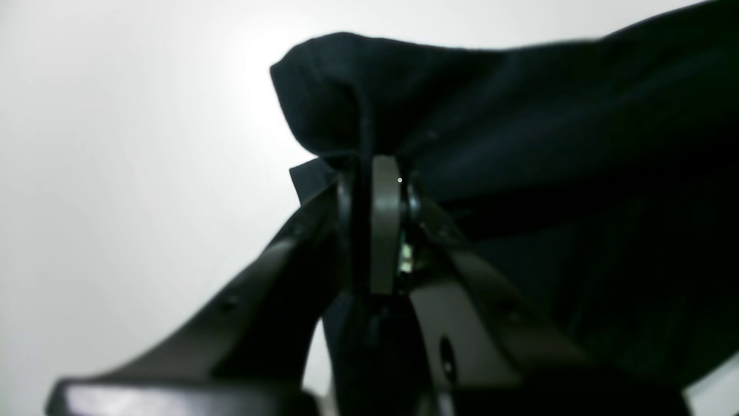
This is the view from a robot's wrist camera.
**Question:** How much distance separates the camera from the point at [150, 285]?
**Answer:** 20.4 cm

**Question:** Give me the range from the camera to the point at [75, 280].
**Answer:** 21.4 cm

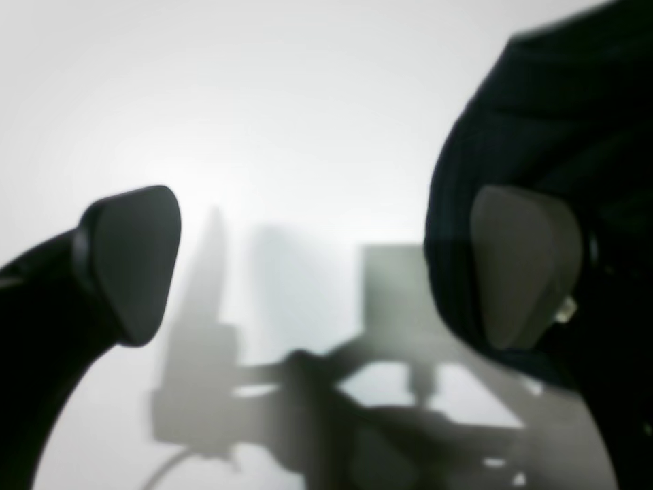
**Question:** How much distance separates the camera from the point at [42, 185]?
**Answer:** 16.2 cm

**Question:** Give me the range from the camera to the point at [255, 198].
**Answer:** 15.3 cm

